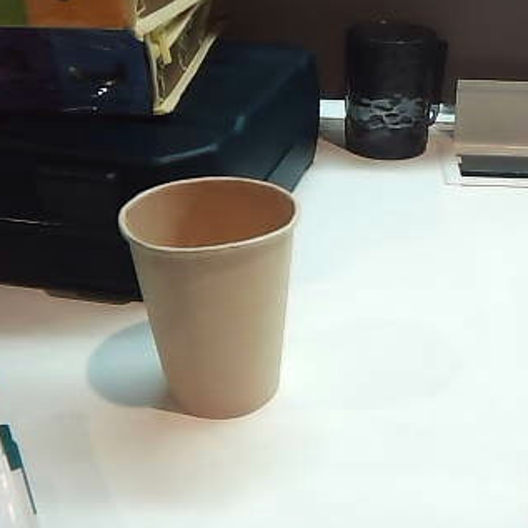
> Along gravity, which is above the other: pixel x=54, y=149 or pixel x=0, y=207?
Pixel x=54, y=149
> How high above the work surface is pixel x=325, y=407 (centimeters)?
0.0cm
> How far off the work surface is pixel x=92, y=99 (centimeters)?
10.2cm
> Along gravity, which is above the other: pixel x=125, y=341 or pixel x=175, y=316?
Pixel x=175, y=316
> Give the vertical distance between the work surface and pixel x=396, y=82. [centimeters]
6.4cm
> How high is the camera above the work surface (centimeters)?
23.1cm
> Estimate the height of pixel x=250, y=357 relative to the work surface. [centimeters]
3.3cm
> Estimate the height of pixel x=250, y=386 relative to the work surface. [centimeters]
1.6cm
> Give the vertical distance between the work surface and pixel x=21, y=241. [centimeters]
3.2cm
